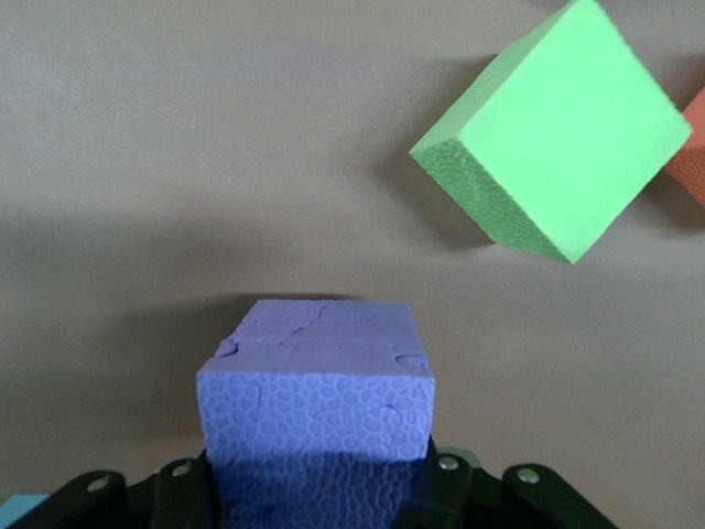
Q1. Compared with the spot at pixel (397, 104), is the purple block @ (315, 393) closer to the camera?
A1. Yes.

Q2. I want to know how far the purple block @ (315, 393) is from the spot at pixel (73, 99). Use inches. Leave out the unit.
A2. 6.4

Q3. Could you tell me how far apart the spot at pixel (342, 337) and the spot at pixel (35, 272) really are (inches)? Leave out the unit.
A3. 5.8

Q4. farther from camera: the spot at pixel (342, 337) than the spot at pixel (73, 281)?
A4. No.

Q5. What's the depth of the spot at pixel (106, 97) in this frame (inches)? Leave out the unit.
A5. 6.9

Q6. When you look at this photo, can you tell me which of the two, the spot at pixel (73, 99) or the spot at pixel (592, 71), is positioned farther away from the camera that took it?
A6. spot at pixel (73, 99)

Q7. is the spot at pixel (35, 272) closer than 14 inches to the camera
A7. Yes.

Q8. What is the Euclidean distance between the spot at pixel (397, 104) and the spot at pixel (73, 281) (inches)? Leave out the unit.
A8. 6.4

